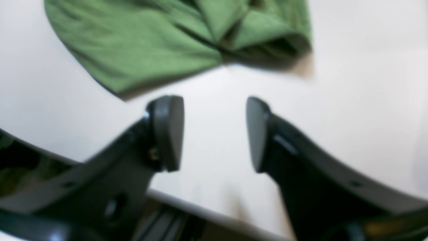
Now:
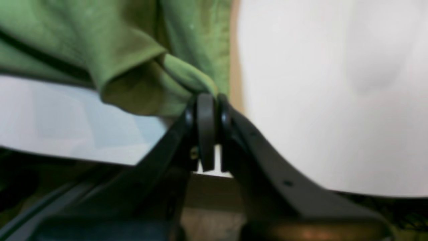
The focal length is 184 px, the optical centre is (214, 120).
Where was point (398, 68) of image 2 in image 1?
out of view
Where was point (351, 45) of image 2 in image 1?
[416, 156]
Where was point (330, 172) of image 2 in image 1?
out of view
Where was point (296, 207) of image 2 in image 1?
on the gripper
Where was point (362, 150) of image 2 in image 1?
out of view
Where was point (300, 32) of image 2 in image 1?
[374, 143]
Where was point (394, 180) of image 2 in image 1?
out of view
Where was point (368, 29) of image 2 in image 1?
out of view
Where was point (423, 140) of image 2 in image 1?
out of view
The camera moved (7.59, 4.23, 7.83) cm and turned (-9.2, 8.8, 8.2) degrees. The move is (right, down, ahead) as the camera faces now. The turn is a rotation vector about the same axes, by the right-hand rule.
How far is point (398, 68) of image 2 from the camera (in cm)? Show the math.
Same point in image 1: out of view, so can't triangulate
Depth ≈ 17.3 cm
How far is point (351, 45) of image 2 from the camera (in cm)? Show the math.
Same point in image 1: (416, 156)
Lens distortion: small
With the camera's turn undone = (416, 156) rotated by (9.2, -8.8, -8.2) degrees = (362, 100)
Shift in y = 100 − 45 = 55 px
Pixels from centre = 100 − 120 = -20 px
Depth = (focal length × move down − pixels from centre × move ahead) / shift = (184 × 4.23 − (-20) × 7.83) / 55 = (778.32 − (-156.6)) / 55 = 934.92 / 55 = 17.0 cm
